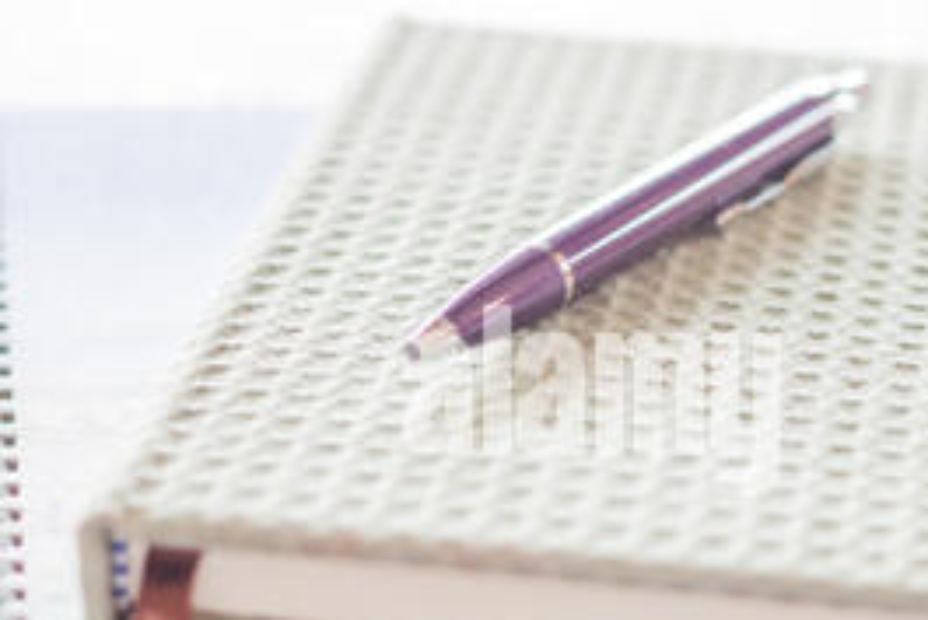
What does the pen measure across?
-> 1.1 cm
Measure the pen seen at (653, 211) to the cream textured notebook cover seen at (880, 425), straight line.
a) 2.6 cm
b) 5.4 cm
c) 11.4 cm
d) 24.0 cm
-> b) 5.4 cm
